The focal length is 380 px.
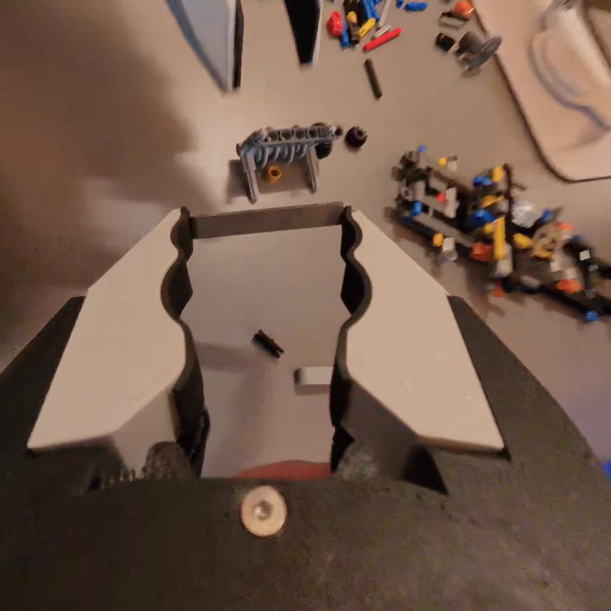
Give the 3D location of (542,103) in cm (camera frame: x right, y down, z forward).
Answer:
(21.2, -18.5, 34.2)

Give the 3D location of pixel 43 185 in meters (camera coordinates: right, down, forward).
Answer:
(-0.121, -0.056, 0.157)

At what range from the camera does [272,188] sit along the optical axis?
21.0 centimetres

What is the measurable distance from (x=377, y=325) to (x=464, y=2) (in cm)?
38.4

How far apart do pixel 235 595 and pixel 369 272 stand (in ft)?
0.235

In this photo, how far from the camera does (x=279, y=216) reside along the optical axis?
12.8 centimetres

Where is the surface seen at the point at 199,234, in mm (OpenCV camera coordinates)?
(-37, -25, 126)

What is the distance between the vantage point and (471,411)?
73 millimetres

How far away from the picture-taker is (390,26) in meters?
0.277

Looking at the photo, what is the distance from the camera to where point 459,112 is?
296 millimetres

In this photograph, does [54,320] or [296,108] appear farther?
[296,108]

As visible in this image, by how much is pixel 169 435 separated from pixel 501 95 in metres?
0.380

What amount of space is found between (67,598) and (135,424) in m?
0.024

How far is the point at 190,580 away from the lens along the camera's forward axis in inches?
1.88

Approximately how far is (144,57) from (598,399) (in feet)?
1.198

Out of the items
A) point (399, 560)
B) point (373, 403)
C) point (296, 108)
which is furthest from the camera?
point (296, 108)

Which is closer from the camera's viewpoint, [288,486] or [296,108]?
[288,486]

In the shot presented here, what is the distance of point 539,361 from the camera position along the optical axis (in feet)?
0.904

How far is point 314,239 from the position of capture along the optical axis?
216 mm

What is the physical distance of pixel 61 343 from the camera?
0.075 metres

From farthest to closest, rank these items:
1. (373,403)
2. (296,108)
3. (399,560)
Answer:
(296,108), (373,403), (399,560)

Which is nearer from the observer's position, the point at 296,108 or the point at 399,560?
the point at 399,560

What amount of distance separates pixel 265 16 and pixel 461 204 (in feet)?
0.607
